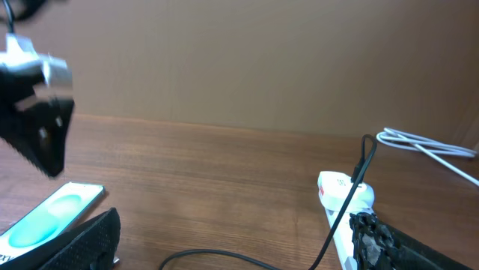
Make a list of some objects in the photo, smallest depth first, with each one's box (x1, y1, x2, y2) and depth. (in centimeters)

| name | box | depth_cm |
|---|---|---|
| white plastic device | [317, 171, 374, 270] | 34.3 |
| white cable | [376, 128, 479, 186] | 60.7 |

